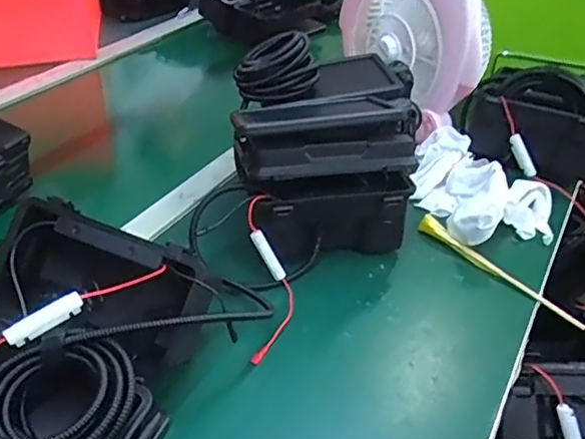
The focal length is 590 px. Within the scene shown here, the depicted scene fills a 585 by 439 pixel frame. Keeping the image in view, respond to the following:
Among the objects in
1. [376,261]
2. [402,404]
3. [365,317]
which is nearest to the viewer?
[402,404]

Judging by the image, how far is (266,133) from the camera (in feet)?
1.803

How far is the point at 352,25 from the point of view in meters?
0.926

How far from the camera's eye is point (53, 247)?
540 mm

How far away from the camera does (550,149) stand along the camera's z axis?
75.4 centimetres

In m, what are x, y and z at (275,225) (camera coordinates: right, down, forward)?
(-0.016, 0.006, 0.587)

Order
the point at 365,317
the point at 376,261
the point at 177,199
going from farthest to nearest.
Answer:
the point at 177,199, the point at 376,261, the point at 365,317

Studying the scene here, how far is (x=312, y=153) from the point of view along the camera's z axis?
57.7 cm

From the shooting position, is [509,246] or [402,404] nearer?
[402,404]

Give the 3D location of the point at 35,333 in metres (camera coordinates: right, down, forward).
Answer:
(-0.189, 0.084, 0.432)

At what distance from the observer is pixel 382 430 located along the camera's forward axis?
1.580 ft

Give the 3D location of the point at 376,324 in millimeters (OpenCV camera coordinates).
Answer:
(82, 102, 573)

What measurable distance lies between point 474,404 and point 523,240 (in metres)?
0.237

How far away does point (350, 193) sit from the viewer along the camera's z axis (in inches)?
23.74

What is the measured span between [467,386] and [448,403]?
27 mm

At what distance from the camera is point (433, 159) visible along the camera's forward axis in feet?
2.511

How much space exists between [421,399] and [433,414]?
0.016 m

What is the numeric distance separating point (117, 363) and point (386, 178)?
33.1 cm

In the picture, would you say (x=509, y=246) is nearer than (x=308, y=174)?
No

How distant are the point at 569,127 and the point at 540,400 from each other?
319mm

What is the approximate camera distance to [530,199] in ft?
2.228

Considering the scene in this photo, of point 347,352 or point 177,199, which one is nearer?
point 347,352

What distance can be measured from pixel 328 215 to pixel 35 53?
700mm
